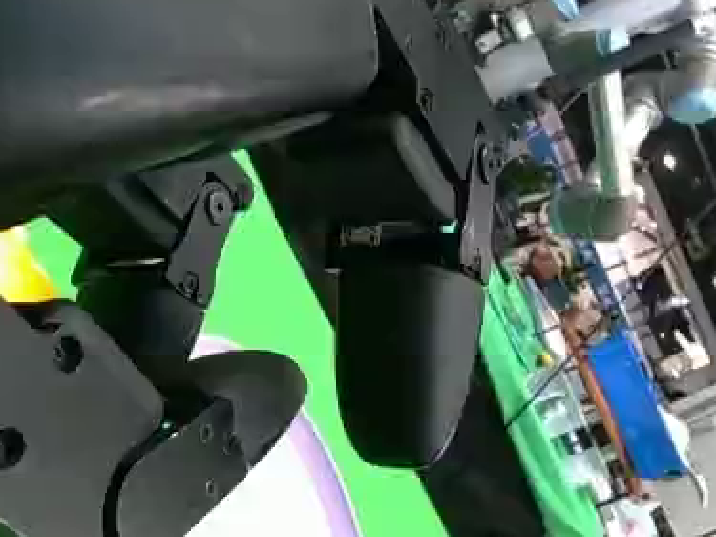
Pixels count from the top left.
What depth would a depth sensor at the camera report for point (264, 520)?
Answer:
0.38 m
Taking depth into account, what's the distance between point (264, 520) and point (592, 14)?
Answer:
1.60 m
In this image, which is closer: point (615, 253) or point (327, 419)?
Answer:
point (327, 419)
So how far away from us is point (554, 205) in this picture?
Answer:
1.80 m
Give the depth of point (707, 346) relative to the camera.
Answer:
5.61 m
